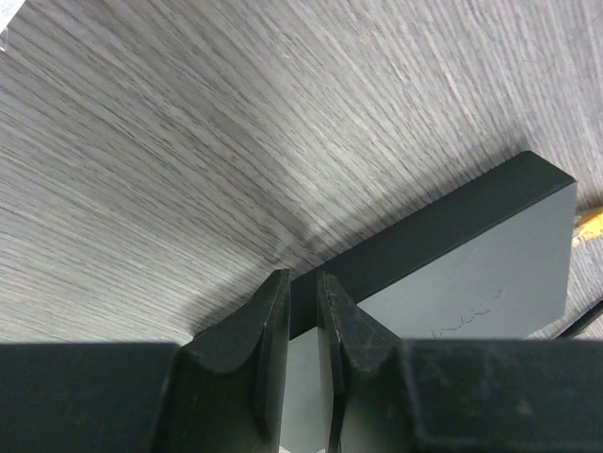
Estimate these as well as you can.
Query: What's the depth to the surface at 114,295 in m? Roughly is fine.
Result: 0.14 m
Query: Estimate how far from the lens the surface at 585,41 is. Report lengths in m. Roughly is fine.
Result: 0.14 m
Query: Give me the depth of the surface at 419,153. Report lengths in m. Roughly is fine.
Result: 0.15 m
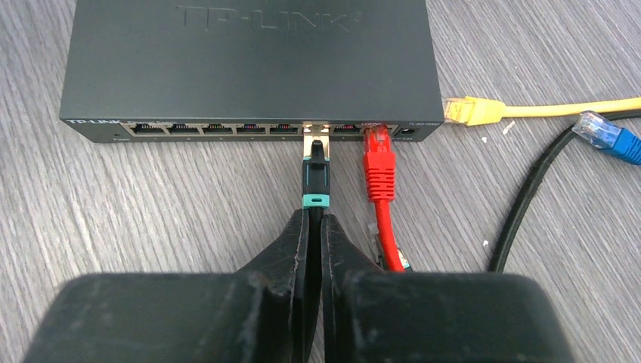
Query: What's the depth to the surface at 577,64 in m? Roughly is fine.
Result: 0.20 m
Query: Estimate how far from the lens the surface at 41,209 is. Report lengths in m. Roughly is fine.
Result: 0.14 m
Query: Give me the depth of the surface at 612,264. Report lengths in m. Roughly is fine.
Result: 0.17 m
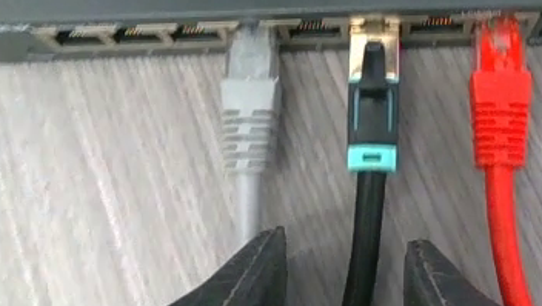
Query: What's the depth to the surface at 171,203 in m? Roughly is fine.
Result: 0.17 m
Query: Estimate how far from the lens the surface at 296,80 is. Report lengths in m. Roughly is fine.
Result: 0.17 m
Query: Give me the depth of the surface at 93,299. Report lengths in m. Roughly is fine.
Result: 0.17 m
